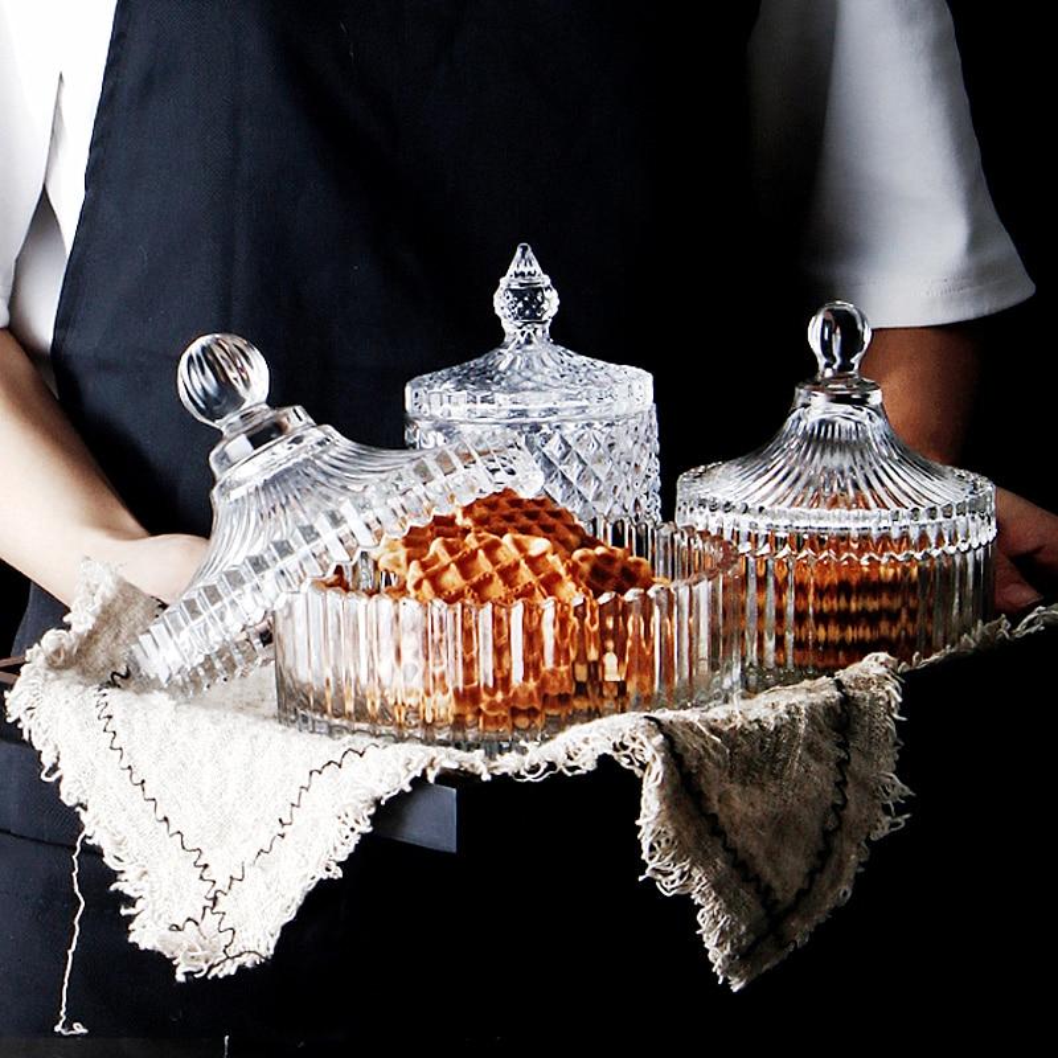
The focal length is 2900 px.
[request] farther from camera: the loose thread or the beige fringed cloth? Use a full sentence.
[reply] In this photo, of the loose thread and the beige fringed cloth, the more distant one is the loose thread.
[request] From the camera's point of view, is the oval glass dish or the surface at (304,352) farther away? Use a full sentence.
[reply] Between the oval glass dish and the surface at (304,352), the one that lies farther from the camera is the surface at (304,352).
[request] distance the glass lid @ (836,460) and the oval glass dish @ (509,648)
Use a full sentence.
[reply] The straight-line distance between the glass lid @ (836,460) and the oval glass dish @ (509,648) is 0.22 m.
[request] From the camera, how far is the tilted glass lid @ (292,509)? Use a full sentence.
[reply] In this image, the depth of the tilted glass lid @ (292,509) is roughly 1.14 m.
[request] depth from camera for the glass lid @ (836,460)
Use a full sentence.
[reply] The glass lid @ (836,460) is at a depth of 1.28 m.
[request] quick check: the surface at (519,761) or the surface at (72,101) closer to cam? Use a full sentence.
[reply] The surface at (519,761) and the surface at (72,101) differ in depth, and the closer of them is the surface at (519,761).
[request] distance camera the surface at (811,16)
Use a full sentence.
[reply] The surface at (811,16) appears at a camera distance of 1.74 m.
